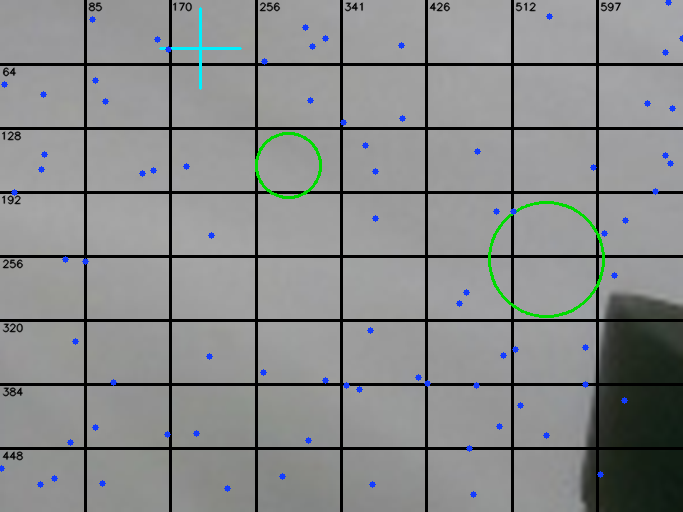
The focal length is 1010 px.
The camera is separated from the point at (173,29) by 0.310 meters.
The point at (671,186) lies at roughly 0.289 meters from the camera.
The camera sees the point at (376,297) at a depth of 0.251 meters.
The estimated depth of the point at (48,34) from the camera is 0.303 meters.
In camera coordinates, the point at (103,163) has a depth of 0.270 meters.
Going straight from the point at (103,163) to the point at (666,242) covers 0.150 meters.
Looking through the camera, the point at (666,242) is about 0.275 meters away.
